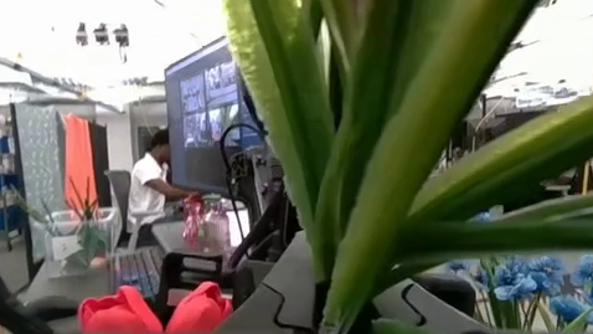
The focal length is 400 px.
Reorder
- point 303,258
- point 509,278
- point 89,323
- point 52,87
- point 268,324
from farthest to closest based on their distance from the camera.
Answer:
point 52,87 → point 509,278 → point 89,323 → point 303,258 → point 268,324

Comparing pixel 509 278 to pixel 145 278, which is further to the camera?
pixel 145 278

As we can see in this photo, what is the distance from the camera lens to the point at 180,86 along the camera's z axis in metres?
1.27

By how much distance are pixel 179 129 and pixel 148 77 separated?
365.3 cm

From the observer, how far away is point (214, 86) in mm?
1071

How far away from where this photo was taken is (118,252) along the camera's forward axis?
1.18 metres

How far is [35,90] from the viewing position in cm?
423.8

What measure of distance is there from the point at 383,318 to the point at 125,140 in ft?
16.40

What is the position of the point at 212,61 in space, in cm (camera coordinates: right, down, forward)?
(-22.4, -28.0, 106.8)

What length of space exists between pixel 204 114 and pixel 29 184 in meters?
3.20

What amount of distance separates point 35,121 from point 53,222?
319.5 cm

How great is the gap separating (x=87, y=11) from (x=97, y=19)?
0.11 metres

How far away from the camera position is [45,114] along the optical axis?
3.69 metres

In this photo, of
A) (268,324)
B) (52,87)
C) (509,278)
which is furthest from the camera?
(52,87)

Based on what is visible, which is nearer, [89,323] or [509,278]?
[89,323]

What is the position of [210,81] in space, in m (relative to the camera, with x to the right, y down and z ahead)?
(-0.235, -0.232, 1.091)

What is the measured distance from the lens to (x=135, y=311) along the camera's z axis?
0.627ft

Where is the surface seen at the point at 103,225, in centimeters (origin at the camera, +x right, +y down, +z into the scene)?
(-53.4, 16.1, 108.3)

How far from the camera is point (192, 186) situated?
1235 mm

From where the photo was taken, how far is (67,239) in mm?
1033

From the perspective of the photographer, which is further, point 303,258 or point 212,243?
point 212,243

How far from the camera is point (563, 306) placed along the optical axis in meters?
0.34

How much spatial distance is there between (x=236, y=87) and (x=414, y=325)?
0.95 meters
